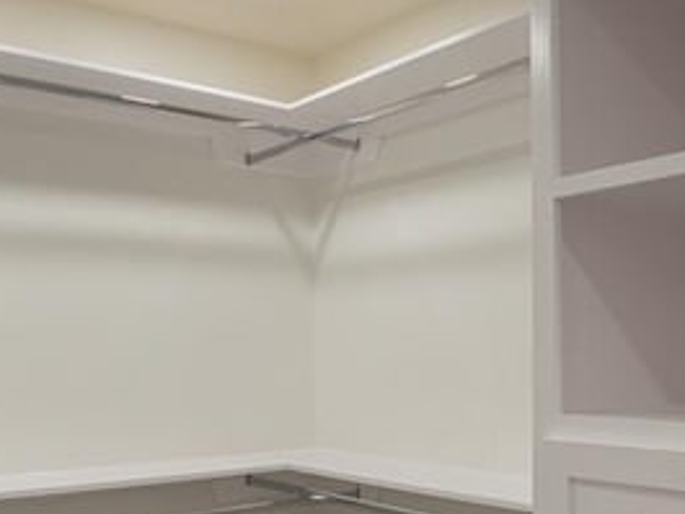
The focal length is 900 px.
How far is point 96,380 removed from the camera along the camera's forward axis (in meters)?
2.81

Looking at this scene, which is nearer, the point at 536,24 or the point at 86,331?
the point at 536,24

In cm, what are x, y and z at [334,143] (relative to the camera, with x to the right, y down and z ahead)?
(-1, -37, 307)

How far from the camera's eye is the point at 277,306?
3.16 m

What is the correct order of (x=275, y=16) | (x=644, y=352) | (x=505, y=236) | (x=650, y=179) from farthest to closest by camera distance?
(x=275, y=16)
(x=505, y=236)
(x=644, y=352)
(x=650, y=179)

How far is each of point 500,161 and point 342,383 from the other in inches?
39.2

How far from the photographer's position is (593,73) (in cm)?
163

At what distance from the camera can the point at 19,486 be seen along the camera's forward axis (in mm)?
2382

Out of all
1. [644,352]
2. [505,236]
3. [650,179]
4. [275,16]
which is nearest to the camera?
[650,179]

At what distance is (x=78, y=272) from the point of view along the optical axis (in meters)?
2.82

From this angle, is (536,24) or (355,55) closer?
(536,24)

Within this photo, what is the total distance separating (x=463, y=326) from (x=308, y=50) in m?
1.22

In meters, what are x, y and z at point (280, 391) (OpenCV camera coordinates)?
(-0.21, 0.47, 3.13)

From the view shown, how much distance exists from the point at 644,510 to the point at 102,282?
1952mm

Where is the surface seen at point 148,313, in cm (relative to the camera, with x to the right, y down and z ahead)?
(-60, 19, 291)

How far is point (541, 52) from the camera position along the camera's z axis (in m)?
1.58

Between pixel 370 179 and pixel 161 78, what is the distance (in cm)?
70

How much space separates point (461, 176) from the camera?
263 cm

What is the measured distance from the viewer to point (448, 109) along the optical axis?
264 centimetres

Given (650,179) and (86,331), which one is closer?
(650,179)

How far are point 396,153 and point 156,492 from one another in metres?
1.31

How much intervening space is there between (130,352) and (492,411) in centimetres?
115

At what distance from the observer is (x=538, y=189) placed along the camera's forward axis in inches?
61.7
